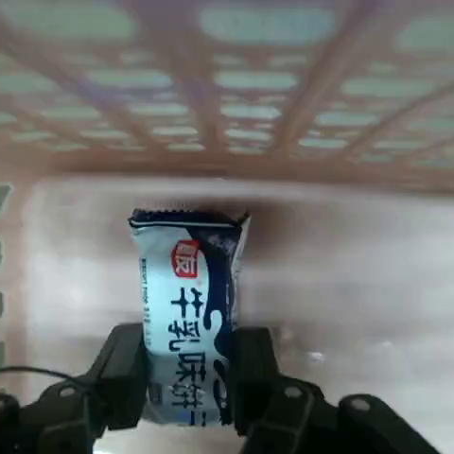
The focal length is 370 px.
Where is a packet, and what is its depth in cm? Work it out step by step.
Position in the image: (191, 250)
Opposite edges: (178, 424), (189, 212)
Span in the image = sqrt((189 - 178)^2 + (424 - 212)^2) = 212 px
Real span ≈ 7.4 cm
Distance from the camera = focal length * real span / span in the image = 370 * 7.4 / 212 = 12.9 cm
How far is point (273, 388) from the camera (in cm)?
10.3
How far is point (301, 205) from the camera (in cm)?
15.6
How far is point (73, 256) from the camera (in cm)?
16.5
